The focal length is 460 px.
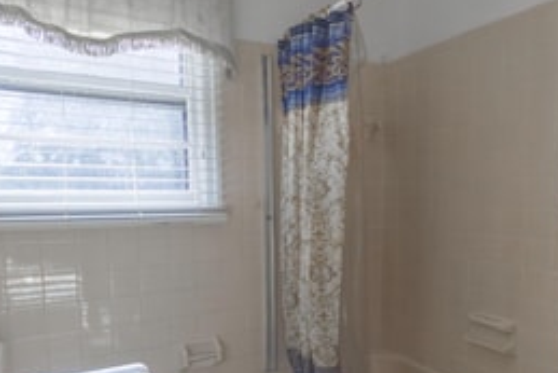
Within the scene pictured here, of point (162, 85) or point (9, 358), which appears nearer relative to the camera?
point (9, 358)

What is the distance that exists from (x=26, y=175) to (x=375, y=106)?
1563mm

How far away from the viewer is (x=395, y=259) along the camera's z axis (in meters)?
2.26

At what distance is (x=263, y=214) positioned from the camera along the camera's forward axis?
79.0 inches

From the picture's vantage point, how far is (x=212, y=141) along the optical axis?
192 cm

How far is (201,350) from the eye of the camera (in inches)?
73.2

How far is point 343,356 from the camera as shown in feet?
6.06

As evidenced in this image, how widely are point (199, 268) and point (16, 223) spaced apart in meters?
0.67

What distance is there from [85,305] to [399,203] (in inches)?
57.6

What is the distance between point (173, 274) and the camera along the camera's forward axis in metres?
1.84

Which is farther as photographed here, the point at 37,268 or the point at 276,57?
the point at 276,57

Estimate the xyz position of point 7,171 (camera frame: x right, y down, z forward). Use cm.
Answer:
(-93, -3, 166)

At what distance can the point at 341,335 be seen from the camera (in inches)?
71.8

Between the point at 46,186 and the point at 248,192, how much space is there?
0.76m

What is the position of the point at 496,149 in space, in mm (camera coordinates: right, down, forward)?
(853, -125, 1806)

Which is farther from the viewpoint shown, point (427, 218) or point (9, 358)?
point (427, 218)

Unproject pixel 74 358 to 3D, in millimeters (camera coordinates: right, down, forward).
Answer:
(-751, 651, 1678)

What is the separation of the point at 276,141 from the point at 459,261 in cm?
94

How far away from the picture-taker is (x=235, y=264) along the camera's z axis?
1.96 metres

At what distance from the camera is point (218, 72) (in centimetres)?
195

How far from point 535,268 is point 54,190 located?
5.74 ft
